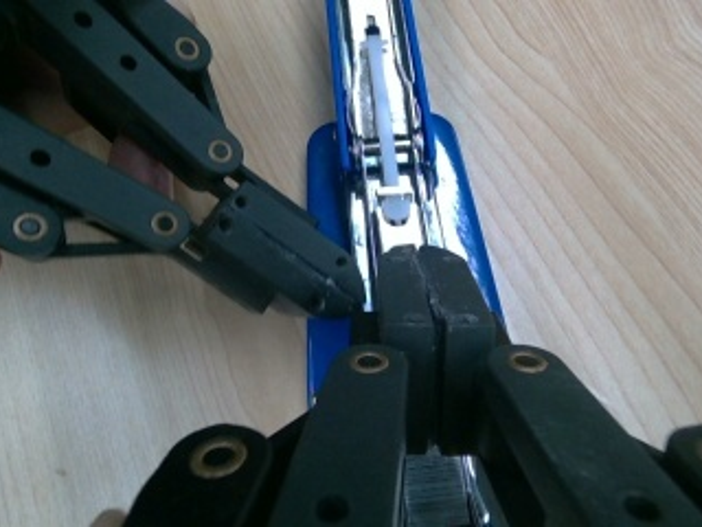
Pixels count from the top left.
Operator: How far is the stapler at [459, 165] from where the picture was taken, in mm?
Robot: 149 millimeters
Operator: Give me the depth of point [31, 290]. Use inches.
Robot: 6.1 inches
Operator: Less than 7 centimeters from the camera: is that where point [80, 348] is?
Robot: Nope
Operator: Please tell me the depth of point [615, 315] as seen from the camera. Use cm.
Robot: 13.9 centimeters
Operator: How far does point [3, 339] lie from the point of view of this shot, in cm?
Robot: 14.9 centimeters
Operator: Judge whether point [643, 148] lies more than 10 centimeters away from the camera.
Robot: Yep
